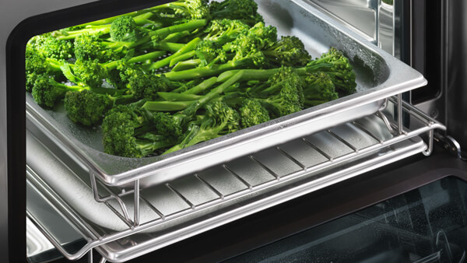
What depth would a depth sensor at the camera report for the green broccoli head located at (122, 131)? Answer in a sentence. The distance from the camera to the green broccoli head located at (122, 131) comes out to 101.0cm.
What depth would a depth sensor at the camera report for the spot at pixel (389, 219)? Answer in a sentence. The spot at pixel (389, 219) has a depth from the camera of 109.9cm.
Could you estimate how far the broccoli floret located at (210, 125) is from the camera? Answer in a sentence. Seen from the camera, the broccoli floret located at (210, 125) lies at a depth of 106.1cm.
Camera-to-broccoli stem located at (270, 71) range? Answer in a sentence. The depth of the broccoli stem located at (270, 71) is 112.8cm.
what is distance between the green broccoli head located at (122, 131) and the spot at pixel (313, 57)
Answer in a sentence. From the green broccoli head located at (122, 131) to the spot at pixel (313, 57) it is 26.4cm.
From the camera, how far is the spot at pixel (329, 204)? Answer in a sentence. The range from the camera to the spot at pixel (329, 204) is 110.4cm.
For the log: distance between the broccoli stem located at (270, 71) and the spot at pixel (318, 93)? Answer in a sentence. The 3D distance between the broccoli stem located at (270, 71) and the spot at pixel (318, 93) comes to 5.6cm.
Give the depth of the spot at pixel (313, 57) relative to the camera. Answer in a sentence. The camera is separated from the spot at pixel (313, 57) by 118.2cm.
